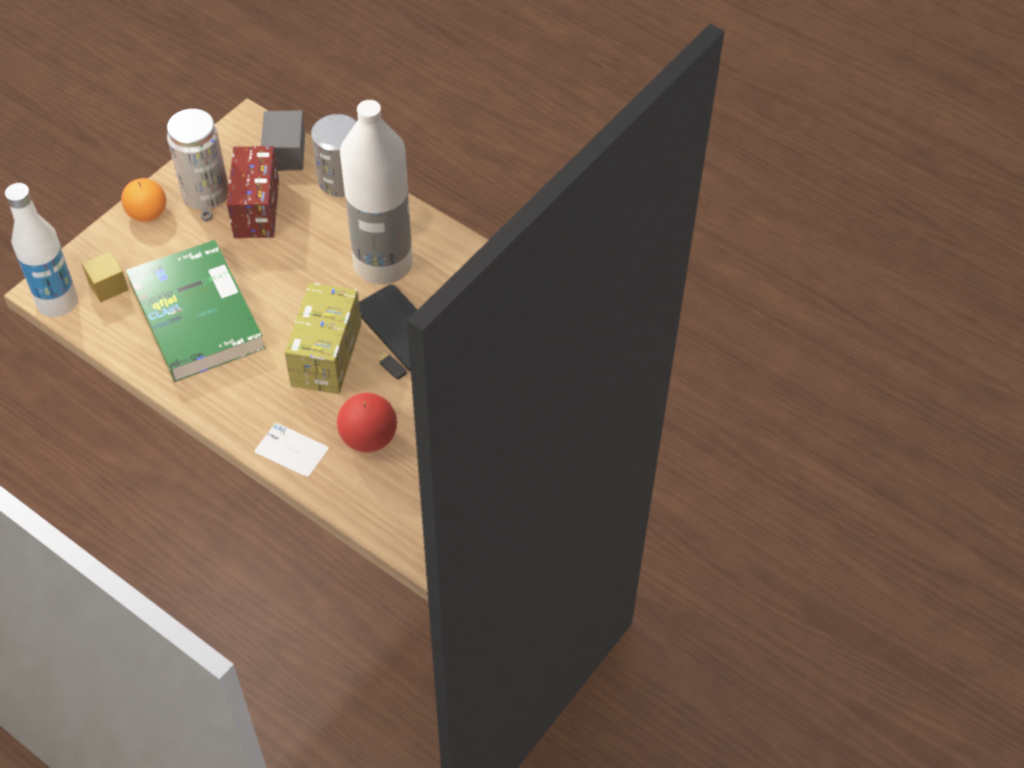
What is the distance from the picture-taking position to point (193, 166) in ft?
7.383

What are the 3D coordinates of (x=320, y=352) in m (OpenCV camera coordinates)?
(-0.259, -0.043, 2.080)

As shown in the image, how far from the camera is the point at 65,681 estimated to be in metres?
2.051

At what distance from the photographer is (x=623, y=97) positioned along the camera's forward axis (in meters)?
3.735

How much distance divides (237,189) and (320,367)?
0.342 meters

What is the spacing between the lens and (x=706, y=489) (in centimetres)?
308.5

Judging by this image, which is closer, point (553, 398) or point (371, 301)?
point (553, 398)

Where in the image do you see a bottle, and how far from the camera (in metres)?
[40, 256], 2.107 metres

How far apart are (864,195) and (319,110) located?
130.4cm

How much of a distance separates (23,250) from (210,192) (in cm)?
31.4

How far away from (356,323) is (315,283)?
0.081m

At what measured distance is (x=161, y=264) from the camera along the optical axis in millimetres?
2231

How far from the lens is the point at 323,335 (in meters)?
2.097

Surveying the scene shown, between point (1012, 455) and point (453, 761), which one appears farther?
point (1012, 455)

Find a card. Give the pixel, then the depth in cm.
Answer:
(291, 449), 208.2 cm

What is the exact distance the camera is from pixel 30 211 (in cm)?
206.1

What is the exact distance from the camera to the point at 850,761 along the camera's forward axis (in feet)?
9.037

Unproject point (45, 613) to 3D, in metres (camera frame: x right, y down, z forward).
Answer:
(-0.554, 0.272, 1.828)

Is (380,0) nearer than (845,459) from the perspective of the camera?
No
